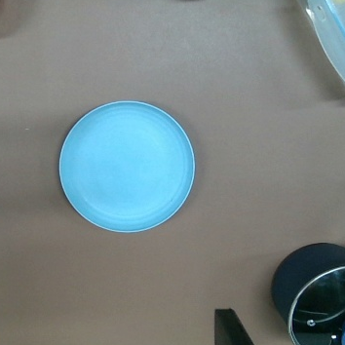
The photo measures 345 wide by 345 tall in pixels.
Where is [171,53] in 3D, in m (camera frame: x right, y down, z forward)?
(-0.003, -0.172, 0.550)

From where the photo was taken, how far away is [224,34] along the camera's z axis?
0.553 m

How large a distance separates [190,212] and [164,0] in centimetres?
31.9

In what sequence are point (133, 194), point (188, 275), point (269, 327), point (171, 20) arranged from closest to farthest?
point (171, 20) < point (133, 194) < point (188, 275) < point (269, 327)

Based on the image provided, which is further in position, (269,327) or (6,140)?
(269,327)

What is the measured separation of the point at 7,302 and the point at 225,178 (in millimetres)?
417

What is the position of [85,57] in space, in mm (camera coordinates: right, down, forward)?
(-126, -166, 536)

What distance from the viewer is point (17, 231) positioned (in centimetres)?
58.1

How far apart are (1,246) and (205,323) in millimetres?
371

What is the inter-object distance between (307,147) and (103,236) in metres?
0.348

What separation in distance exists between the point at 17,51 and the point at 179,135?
0.265m

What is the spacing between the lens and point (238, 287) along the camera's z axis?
652mm

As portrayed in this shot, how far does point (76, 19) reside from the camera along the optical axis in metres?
0.522

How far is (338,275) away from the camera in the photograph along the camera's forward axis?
0.589 meters

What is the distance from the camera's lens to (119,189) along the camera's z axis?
58.4 centimetres

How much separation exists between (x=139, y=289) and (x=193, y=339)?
139 mm

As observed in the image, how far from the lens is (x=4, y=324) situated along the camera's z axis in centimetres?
61.3

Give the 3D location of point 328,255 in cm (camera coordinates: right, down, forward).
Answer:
(24.0, 12.9, 61.0)

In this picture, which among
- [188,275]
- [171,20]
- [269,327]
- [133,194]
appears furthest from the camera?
[269,327]

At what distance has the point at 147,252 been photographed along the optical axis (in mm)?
618

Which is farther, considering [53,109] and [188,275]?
[188,275]

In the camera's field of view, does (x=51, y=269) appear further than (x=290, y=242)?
No

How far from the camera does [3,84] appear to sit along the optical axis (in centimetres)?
52.9
